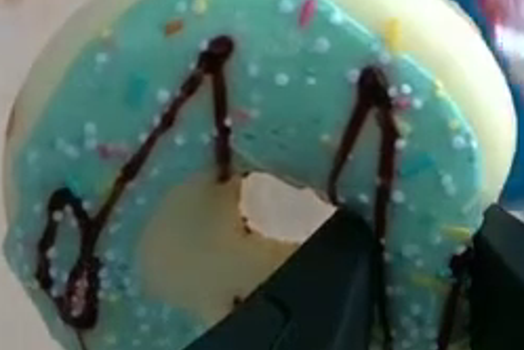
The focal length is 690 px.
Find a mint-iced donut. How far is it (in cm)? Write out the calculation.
Pixel: (272, 60)
Opposite edges: (8, 134), (481, 218)
Size in the image = √((481 - 8)² + (218 - 134)²) = 480 px
Real size ≈ 6.5 cm
Depth = focal length · real size / size in the image = 690 · 6.5 / 480 = 9.3 cm
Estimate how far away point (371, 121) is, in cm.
8.8
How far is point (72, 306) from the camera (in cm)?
9.9
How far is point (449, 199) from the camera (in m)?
0.089
